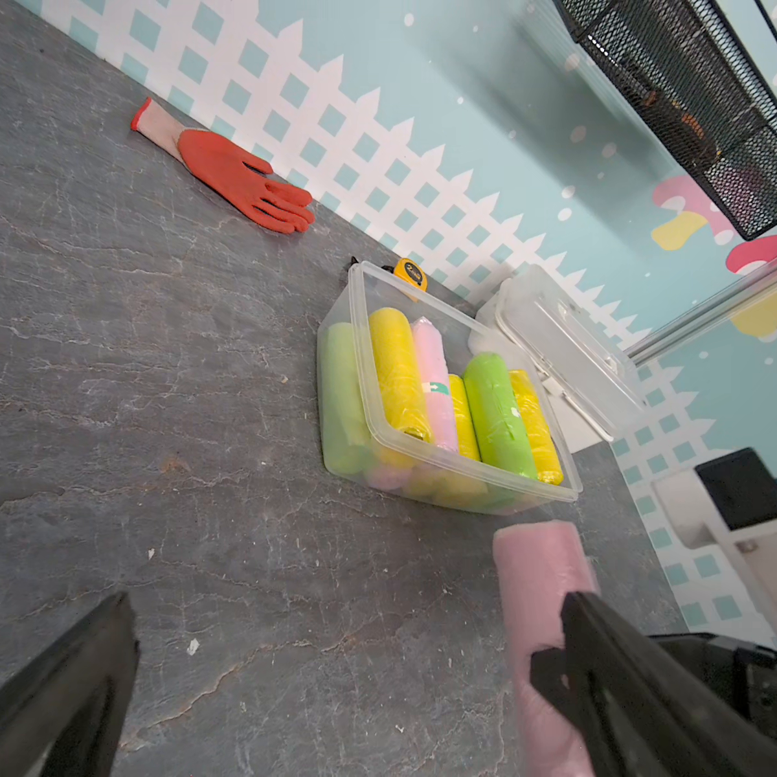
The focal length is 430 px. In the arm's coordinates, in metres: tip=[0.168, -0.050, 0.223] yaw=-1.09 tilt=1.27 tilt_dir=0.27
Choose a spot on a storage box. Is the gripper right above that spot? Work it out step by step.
Storage box: pixel (392, 462)
Going straight down, the gripper lands at: (113, 724)
Offset right in the picture ≈ 0.149 m
Offset up in the picture ≈ 0.167 m
Picture right, in the arm's axes = (cos(yaw), sin(yaw)) = (cos(-1.09), sin(-1.09)) = (0.462, -0.887)
Picture up, in the arm's axes = (-sin(yaw), cos(yaw)) = (0.887, 0.462)
Move = offset right × picture right + offset up × picture up = 0.149 × (0.462, -0.887) + 0.167 × (0.887, 0.462) = (0.217, -0.055) m
Target = tip + move = (0.168, -0.050) + (0.217, -0.055) = (0.385, -0.105) m
Length of the move = √(0.217² + (-0.055)²) = 0.224 m
Lined up (within 0.02 m)? 0.224 ≥ 0.02, so no
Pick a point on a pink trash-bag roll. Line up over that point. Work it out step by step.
Pink trash-bag roll: pixel (430, 354)
Going straight down, the gripper lands at: (113, 724)
Offset right in the picture ≈ 0.182 m
Offset up in the picture ≈ 0.277 m
Picture right, in the arm's axes = (cos(yaw), sin(yaw)) = (cos(-1.09), sin(-1.09)) = (0.462, -0.887)
Picture up, in the arm's axes = (-sin(yaw), cos(yaw)) = (0.887, 0.462)
Move = offset right × picture right + offset up × picture up = 0.182 × (0.462, -0.887) + 0.277 × (0.887, 0.462) = (0.330, -0.033) m
Target = tip + move = (0.168, -0.050) + (0.330, -0.033) = (0.498, -0.083) m
Length of the move = √(0.330² + (-0.033)²) = 0.332 m
Lined up already (within 0.02 m)? 0.332 ≥ 0.02, so no
